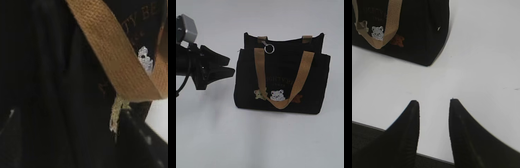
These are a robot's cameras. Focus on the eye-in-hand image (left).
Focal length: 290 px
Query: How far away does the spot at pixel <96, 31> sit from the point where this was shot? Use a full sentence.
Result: In camera coordinates, the spot at pixel <96, 31> has a depth of 17.5 centimeters.
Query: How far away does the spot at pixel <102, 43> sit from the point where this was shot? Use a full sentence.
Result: In camera coordinates, the spot at pixel <102, 43> has a depth of 18.1 centimeters.
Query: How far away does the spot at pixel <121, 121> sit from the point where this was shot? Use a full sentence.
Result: In camera coordinates, the spot at pixel <121, 121> has a depth of 11.2 centimeters.
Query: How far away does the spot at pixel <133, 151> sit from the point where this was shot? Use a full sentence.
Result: In camera coordinates, the spot at pixel <133, 151> has a depth of 10.0 centimeters.
